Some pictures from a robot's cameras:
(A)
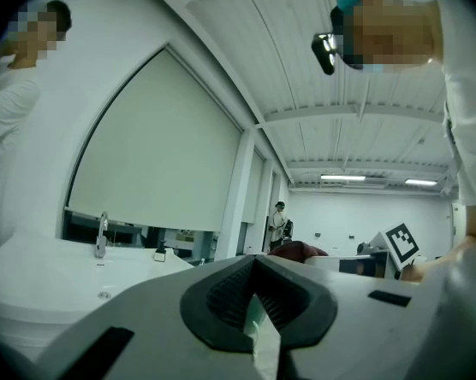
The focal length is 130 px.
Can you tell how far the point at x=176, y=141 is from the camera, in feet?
3.7 ft

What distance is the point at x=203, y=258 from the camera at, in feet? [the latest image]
5.9 ft

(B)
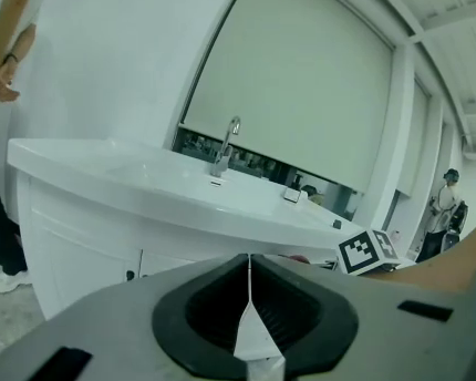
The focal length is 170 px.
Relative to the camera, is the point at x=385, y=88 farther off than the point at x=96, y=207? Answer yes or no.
yes

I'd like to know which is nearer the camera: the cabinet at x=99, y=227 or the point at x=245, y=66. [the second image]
the cabinet at x=99, y=227

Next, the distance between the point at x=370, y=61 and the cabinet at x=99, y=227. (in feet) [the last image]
6.6 ft

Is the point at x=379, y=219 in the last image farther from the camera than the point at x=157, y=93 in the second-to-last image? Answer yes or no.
yes

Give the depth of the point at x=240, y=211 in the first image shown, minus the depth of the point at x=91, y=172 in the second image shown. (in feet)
5.2 ft

